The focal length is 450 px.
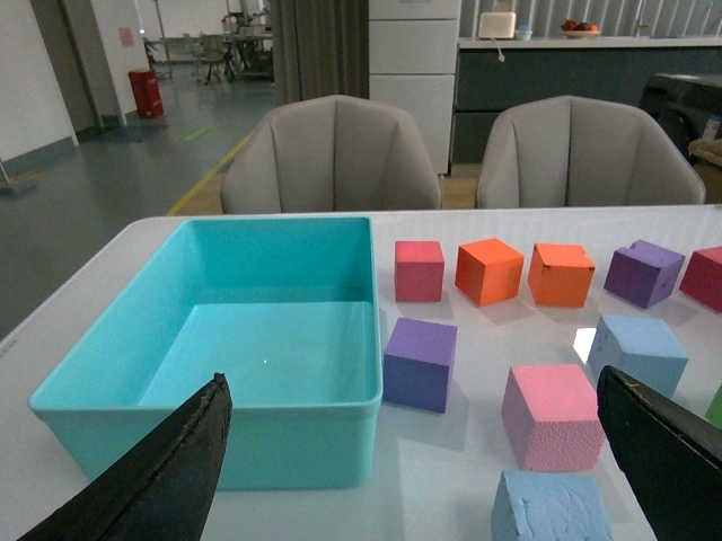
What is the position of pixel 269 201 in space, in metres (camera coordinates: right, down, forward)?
(-0.206, -0.171, 1.015)

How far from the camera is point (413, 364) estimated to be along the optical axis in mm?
391

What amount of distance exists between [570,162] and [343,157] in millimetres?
523

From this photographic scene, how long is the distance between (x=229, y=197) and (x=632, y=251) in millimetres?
762

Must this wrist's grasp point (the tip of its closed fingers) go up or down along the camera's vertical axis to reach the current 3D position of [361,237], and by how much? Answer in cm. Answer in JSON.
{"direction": "up", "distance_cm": 7.2}

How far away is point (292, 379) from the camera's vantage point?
459 millimetres

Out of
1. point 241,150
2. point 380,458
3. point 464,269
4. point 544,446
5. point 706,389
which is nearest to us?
point 544,446

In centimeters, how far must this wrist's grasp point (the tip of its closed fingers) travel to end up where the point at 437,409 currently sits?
33.2

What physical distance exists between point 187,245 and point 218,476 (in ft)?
1.656

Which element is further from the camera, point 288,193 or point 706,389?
point 288,193

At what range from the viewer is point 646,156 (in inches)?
38.67

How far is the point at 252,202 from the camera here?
0.986 meters

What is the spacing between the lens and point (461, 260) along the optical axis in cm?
58.1

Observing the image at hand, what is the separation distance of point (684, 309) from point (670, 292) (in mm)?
27

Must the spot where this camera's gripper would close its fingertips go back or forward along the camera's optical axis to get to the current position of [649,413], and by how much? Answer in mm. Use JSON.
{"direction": "back", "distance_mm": 19}

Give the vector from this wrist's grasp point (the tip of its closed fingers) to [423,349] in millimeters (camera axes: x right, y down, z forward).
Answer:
(47, 43, 297)

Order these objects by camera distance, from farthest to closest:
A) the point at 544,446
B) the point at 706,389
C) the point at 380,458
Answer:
the point at 706,389 > the point at 380,458 > the point at 544,446

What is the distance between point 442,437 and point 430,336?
0.293 feet

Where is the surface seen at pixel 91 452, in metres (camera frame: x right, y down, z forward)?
(-0.190, 0.124, 0.315)

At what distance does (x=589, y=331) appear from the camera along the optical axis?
1.718ft

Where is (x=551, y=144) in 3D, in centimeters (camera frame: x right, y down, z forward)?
(43.1, -30.0, 101.4)

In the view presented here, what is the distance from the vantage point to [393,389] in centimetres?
41.5

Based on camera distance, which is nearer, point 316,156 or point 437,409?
point 437,409

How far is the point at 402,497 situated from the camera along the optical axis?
346mm

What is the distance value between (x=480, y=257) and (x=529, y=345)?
0.392 feet

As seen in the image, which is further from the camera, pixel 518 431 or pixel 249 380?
pixel 249 380

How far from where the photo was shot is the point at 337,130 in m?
1.031
